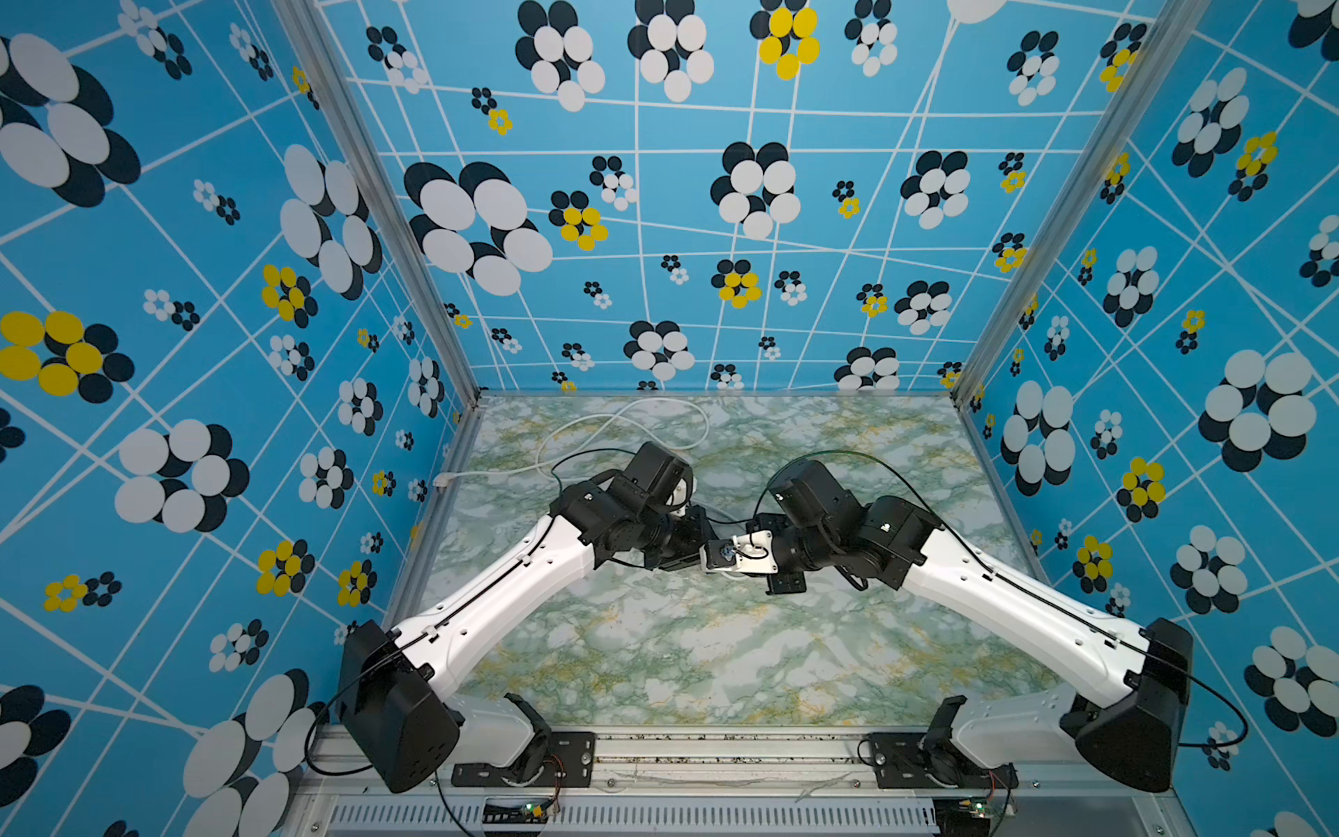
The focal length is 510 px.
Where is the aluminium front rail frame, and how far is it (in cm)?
(833, 787), 73.3 cm
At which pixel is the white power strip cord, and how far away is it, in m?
(441, 480), 1.079 m
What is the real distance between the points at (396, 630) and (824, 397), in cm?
101.4
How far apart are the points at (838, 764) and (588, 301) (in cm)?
93.9
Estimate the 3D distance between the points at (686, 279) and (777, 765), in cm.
87.0
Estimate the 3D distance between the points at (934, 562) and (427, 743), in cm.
46.7
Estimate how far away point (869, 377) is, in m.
1.240
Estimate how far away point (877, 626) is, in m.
0.879
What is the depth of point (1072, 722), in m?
0.469
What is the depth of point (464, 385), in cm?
122.0
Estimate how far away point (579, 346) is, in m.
1.170
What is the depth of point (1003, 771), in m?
0.737
